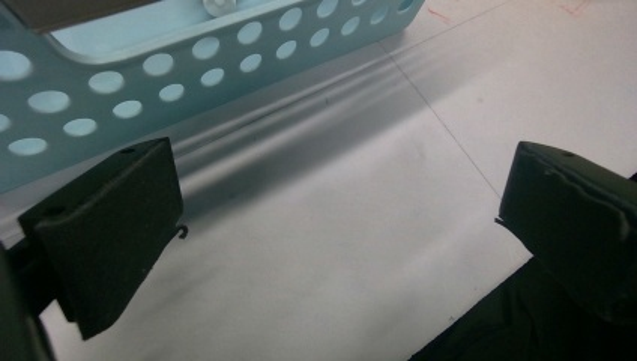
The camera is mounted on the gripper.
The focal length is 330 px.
Query: Distance, the spot at pixel (449, 339) to the spot at pixel (610, 164), in millimeters? No need to be exact. Reply in plain English.
Result: That's roughly 120 mm.
Query: Which one is closer to the lens, the spot at pixel (552, 251) or the spot at pixel (449, 339), in this image? Reply in plain English.
Result: The spot at pixel (552, 251), I think.
Query: Along the camera's depth axis, how much farther is the spot at pixel (123, 30) than the spot at pixel (259, 262), in millimeters? No need to be exact. Reply in plain English.
Result: by 22 mm
